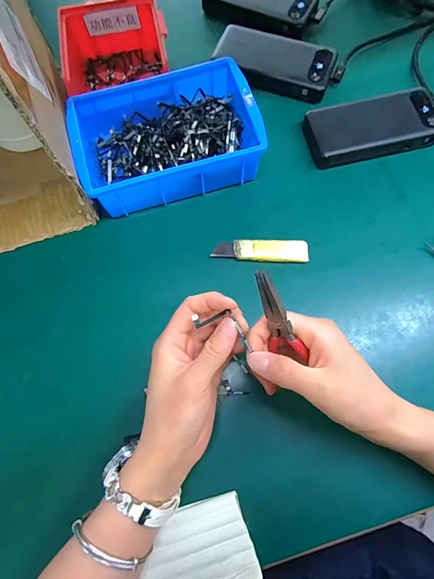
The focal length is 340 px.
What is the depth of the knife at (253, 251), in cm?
38.4
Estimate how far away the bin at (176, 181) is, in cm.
40.0
